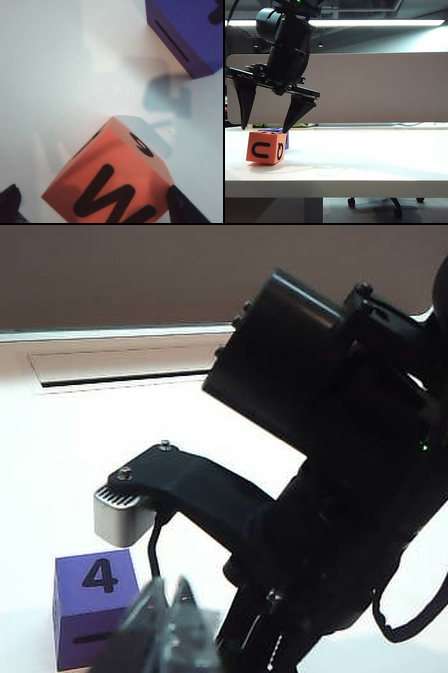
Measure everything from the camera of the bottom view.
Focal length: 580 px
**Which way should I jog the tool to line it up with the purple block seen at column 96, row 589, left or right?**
Left

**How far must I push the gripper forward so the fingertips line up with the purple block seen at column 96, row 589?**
7.7 in

